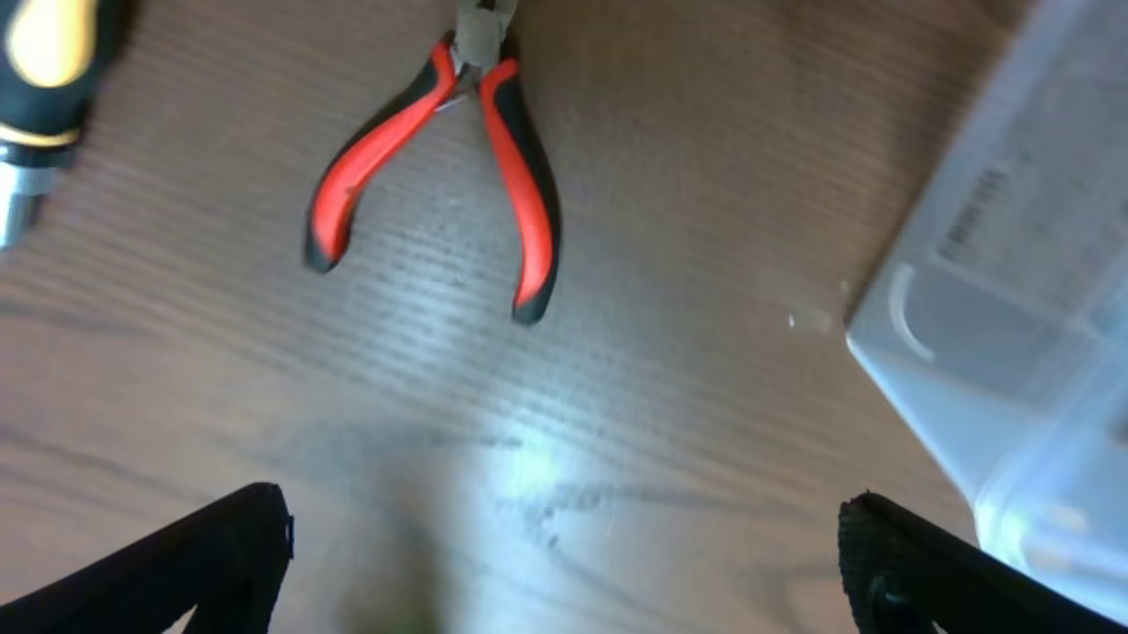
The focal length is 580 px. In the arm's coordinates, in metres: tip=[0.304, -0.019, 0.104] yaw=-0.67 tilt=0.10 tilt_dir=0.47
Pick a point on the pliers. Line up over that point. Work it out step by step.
Pliers: at (471, 62)
Going straight down, the gripper lands at: (552, 299)
Offset right in the image ~ -0.025 m
Offset up in the image ~ 0.076 m
Image right, in the arm's axes = (cos(yaw), sin(yaw)) = (cos(-0.67), sin(-0.67)) = (0.784, -0.621)
Image up, in the arm's axes = (-sin(yaw), cos(yaw)) = (0.621, 0.784)
Move = offset right * image right + offset up * image up = -0.025 * (0.784, -0.621) + 0.076 * (0.621, 0.784) = (0.028, 0.075) m
Goal = tip + move = (0.304, -0.019) + (0.028, 0.075) = (0.332, 0.056) m
Distance to move = sqrt(0.028**2 + 0.075**2) = 0.080 m
Lined up before the move (within 0.02 m)? 0.080 >= 0.02, so no
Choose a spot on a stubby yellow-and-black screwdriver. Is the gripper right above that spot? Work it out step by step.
Stubby yellow-and-black screwdriver: at (60, 32)
Going straight down, the gripper lands at: (552, 299)
Offset right in the image ~ -0.128 m
Offset up in the image ~ 0.080 m
Image right, in the arm's axes = (cos(yaw), sin(yaw)) = (cos(-0.67), sin(-0.67)) = (0.784, -0.621)
Image up, in the arm's axes = (-sin(yaw), cos(yaw)) = (0.621, 0.784)
Move = offset right * image right + offset up * image up = -0.128 * (0.784, -0.621) + 0.080 * (0.621, 0.784) = (-0.051, 0.142) m
Goal = tip + move = (0.304, -0.019) + (-0.051, 0.142) = (0.253, 0.123) m
Distance to move = sqrt((-0.051)**2 + 0.142**2) = 0.151 m
Lined up (within 0.02 m)? 0.151 >= 0.02, so no
